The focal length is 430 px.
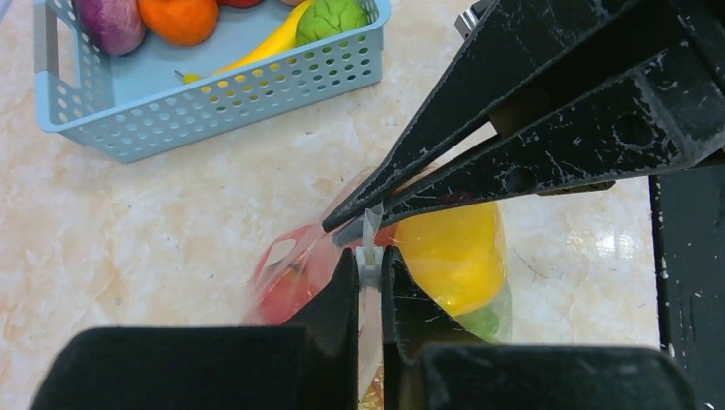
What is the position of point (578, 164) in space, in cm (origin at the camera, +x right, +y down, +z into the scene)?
(5.1, -0.9, 9.8)

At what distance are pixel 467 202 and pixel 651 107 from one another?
55 mm

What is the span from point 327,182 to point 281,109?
87 millimetres

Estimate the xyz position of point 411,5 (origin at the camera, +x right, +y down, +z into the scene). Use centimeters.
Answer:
(5.2, -21.0, 44.3)

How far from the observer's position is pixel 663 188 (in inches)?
13.59

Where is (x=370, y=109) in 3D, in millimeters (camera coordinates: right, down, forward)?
(8, -91, 406)

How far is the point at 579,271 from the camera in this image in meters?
0.333

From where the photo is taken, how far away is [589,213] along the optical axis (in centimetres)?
34.8

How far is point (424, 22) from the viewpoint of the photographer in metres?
0.434

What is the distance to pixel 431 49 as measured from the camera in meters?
0.422

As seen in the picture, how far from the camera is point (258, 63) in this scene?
1.101 ft

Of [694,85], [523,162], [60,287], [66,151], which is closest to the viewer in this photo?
[694,85]

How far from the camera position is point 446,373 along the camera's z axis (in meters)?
0.032

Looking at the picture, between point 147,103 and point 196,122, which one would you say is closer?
point 147,103

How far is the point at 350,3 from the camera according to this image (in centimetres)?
37.0

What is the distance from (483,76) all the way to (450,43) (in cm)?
34.6

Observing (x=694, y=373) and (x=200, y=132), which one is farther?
(x=200, y=132)

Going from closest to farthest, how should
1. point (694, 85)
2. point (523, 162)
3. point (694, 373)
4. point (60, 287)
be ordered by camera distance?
point (694, 85), point (523, 162), point (694, 373), point (60, 287)

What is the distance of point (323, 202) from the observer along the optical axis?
38.0cm

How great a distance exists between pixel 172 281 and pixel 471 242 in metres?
0.270

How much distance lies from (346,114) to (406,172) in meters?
0.286

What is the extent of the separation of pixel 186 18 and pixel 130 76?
0.094 metres

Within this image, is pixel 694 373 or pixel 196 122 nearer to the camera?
pixel 694 373
